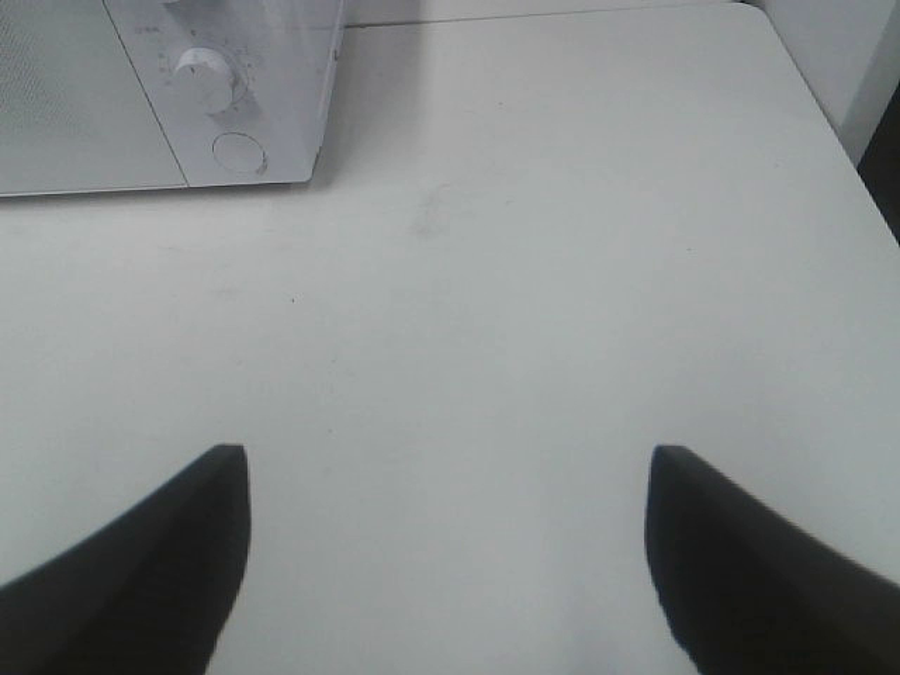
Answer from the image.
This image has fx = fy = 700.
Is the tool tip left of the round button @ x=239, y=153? no
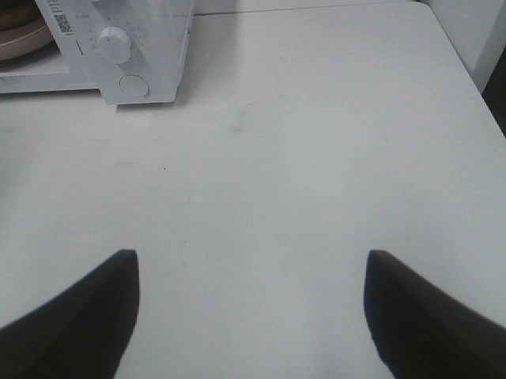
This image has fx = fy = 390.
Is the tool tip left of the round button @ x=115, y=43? no
